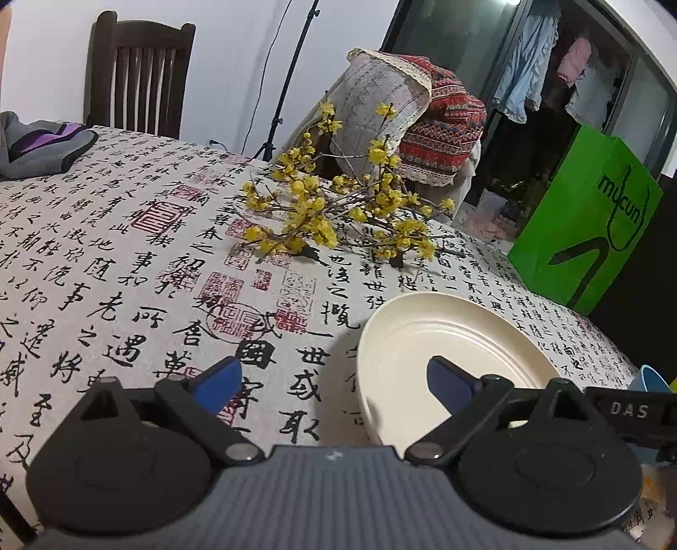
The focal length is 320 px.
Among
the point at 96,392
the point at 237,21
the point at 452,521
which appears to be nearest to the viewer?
the point at 452,521

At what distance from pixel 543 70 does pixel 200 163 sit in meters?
2.648

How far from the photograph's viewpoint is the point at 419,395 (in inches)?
7.82

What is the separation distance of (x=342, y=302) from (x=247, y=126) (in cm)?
149.8

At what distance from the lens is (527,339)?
24.5 cm

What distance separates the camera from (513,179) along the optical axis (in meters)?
3.076

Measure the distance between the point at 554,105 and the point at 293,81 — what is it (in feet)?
7.736

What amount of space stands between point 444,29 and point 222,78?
1256mm

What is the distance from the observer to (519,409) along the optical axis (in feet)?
0.264

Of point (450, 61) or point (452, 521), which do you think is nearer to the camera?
point (452, 521)

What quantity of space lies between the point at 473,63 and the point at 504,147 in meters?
1.767

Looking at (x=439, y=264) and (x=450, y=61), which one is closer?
(x=439, y=264)

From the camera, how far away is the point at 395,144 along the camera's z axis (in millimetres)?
713

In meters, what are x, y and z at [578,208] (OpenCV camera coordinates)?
(0.339, -0.102, 0.339)

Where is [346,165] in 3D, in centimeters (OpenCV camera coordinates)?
(2.8, -32.1, 83.8)

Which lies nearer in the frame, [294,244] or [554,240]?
[294,244]

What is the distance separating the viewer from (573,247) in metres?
0.367

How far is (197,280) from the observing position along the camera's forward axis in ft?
0.700

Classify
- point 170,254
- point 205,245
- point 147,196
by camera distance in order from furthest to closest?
point 147,196 → point 205,245 → point 170,254

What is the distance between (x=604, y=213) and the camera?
0.327 m

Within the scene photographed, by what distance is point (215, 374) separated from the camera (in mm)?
110

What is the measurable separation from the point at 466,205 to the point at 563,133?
1.418 meters

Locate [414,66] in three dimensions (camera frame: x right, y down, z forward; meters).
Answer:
(0.221, -0.609, 0.725)
